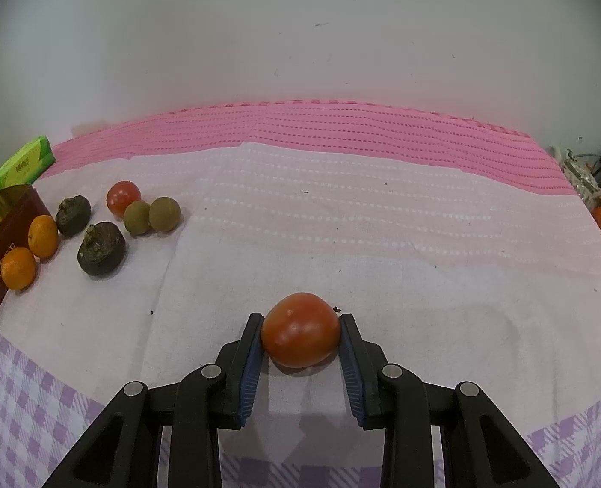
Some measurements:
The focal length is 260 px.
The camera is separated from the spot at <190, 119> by 32.1 centimeters.
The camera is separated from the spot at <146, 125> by 32.7 centimeters.
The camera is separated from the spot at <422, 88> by 30.8 centimeters.
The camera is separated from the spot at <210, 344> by 11.5 centimeters.
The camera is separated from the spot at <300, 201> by 18.9 centimeters.
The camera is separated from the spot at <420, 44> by 26.0 centimeters.
